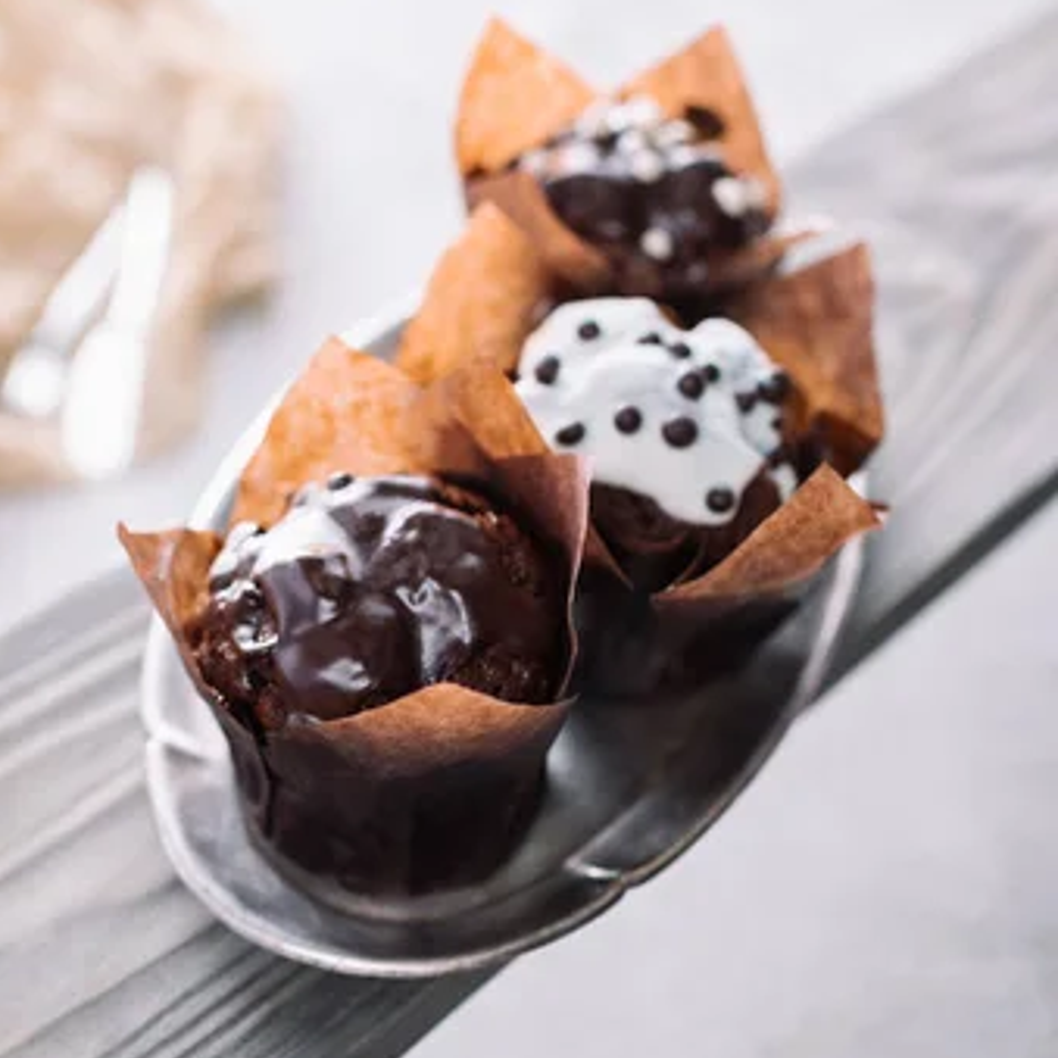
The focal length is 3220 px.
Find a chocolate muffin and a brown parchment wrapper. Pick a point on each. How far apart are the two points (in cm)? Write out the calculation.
Chocolate muffin: at (379, 603), depth ≈ 60.8 cm
Brown parchment wrapper: at (416, 744), depth ≈ 60.0 cm
Gap across the image ≈ 2.7 cm
Depth gap = 60.8 − 60.0 = 0.8 cm
Straight-line distance = √(gap across the image² + depth gap²) = √(2.7² + 0.8²) = 2.8 cm
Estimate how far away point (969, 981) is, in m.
0.876
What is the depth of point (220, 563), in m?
0.633
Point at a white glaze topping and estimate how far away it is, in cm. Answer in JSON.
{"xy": [656, 404], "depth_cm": 66.2}
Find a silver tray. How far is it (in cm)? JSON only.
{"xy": [572, 834], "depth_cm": 65.6}
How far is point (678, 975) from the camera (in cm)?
87.4
